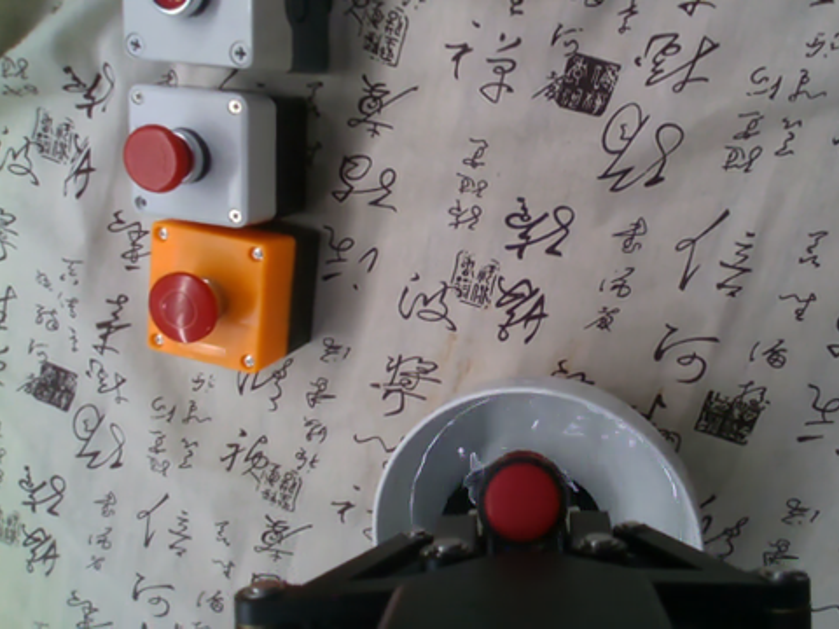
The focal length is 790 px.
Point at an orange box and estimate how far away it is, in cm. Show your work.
Pixel: (229, 313)
Edge pixels: (151, 292), (312, 303)
Size in pixels = √((312 - 151)² + (303 - 292)²) = 161 px
Actual size ≈ 9.4 cm
Distance = focal length · actual size / size in pixels = 790 · 9.4 / 161 = 46.1 cm
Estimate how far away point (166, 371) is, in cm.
54.3
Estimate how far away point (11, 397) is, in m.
0.58
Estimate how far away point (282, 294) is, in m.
0.47
